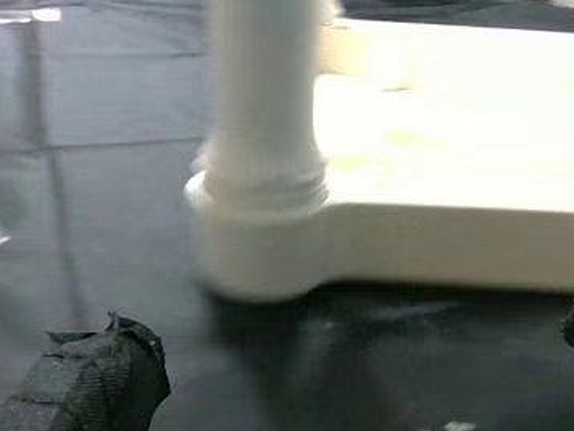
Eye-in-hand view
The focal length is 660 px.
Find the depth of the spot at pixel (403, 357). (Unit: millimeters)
Its depth is about 218 millimeters.

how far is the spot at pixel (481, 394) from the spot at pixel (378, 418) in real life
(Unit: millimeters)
Roughly 36 millimeters.

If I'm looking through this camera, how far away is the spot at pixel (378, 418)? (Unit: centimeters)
About 19.2 centimeters.

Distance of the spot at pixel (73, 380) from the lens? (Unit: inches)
3.0 inches.

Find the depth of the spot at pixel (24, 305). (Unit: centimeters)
Estimated at 24.1 centimeters.

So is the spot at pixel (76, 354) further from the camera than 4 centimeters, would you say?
Yes

